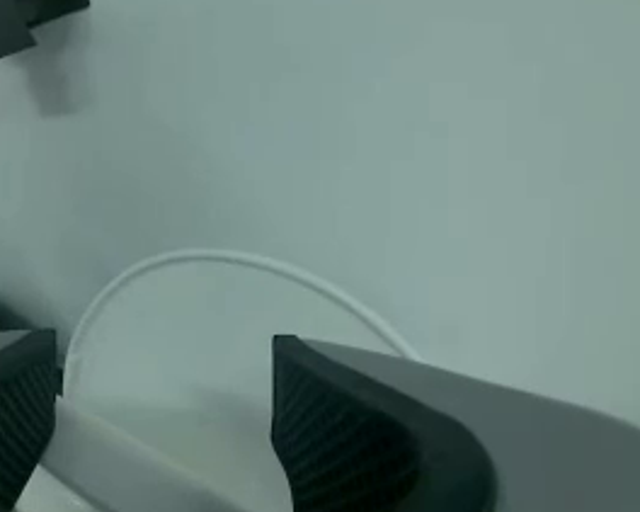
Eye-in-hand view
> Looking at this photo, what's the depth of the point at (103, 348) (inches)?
9.5 in
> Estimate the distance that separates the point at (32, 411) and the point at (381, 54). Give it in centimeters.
38.0 cm
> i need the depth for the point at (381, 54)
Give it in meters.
0.341 m
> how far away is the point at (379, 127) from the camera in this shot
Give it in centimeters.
38.7 cm
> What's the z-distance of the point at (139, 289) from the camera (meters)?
0.209 m
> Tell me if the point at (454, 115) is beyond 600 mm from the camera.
no
